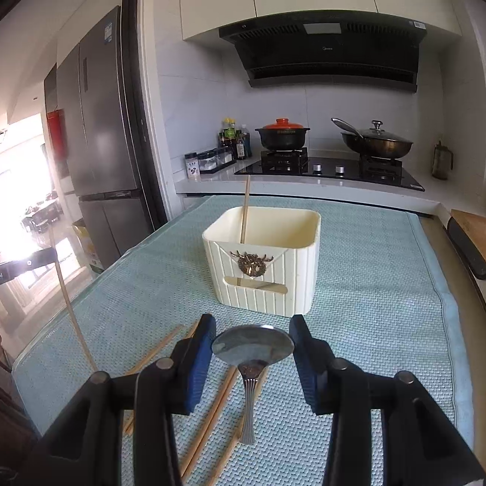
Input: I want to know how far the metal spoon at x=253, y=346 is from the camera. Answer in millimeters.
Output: 102 mm, roughly.
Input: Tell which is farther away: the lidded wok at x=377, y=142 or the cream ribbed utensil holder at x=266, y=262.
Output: The lidded wok is further.
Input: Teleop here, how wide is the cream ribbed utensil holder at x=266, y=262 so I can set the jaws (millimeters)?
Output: 155 mm or so.
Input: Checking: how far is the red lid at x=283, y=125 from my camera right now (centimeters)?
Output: The camera is 87.8 cm from the red lid at x=283, y=125.
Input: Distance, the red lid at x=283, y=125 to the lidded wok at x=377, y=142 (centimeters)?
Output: Roughly 41.1 cm in a straight line.
